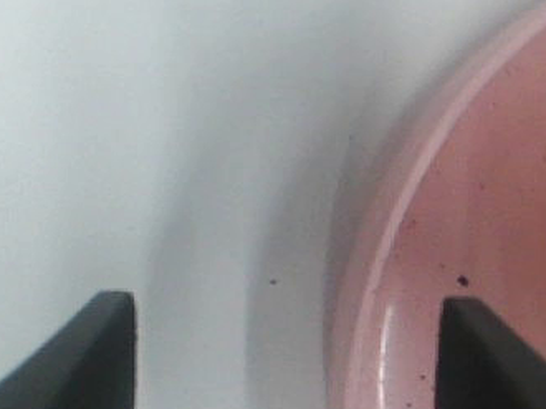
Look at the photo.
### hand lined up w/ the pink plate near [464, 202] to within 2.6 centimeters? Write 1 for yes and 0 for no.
0

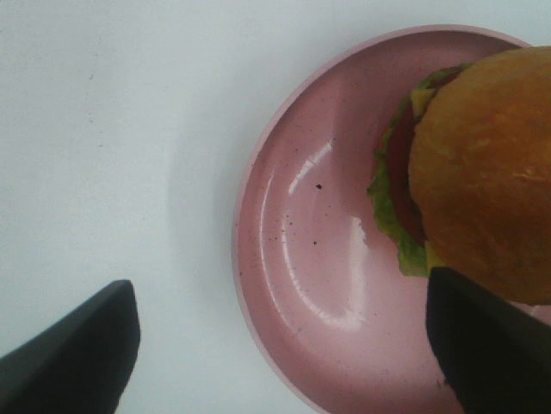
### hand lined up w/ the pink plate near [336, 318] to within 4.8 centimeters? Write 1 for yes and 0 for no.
0

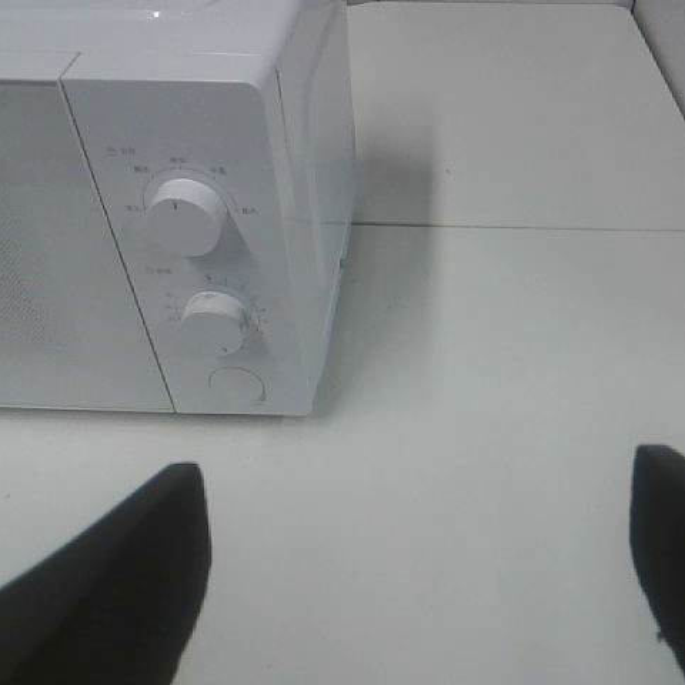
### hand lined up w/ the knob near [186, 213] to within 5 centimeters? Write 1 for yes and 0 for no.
0

